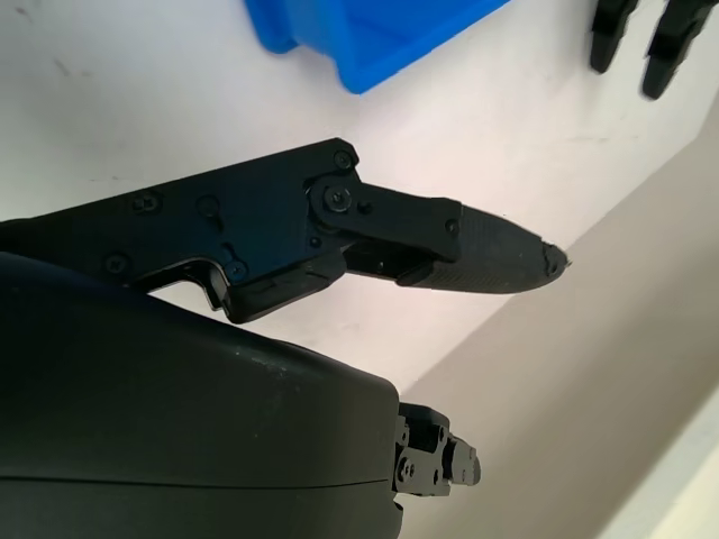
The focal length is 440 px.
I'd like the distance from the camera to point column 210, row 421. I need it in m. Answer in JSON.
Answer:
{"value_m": 0.061}
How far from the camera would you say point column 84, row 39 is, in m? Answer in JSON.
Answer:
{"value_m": 0.175}
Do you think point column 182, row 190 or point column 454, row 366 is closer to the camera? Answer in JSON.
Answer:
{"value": "point column 182, row 190"}
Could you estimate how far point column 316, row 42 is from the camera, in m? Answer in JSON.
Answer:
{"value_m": 0.186}
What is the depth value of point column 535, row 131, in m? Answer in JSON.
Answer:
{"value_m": 0.433}
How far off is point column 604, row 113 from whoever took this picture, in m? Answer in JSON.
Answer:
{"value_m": 0.508}
